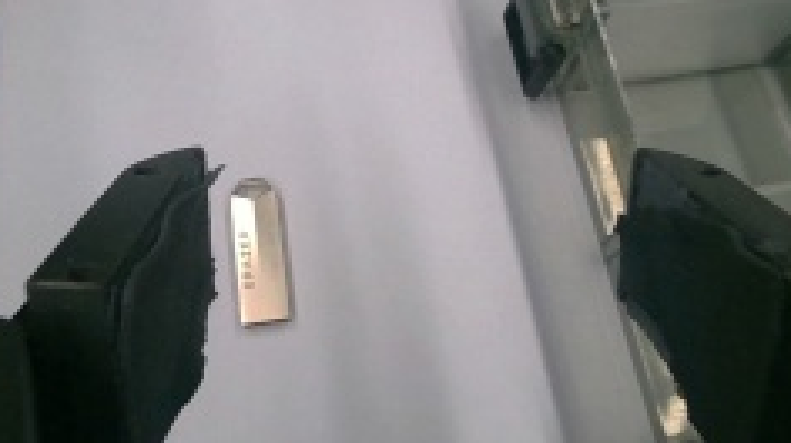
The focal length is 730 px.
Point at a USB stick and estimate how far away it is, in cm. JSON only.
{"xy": [263, 253], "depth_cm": 18.6}
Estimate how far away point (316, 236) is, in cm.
18.9
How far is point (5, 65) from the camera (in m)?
0.208
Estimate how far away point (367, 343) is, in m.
0.179
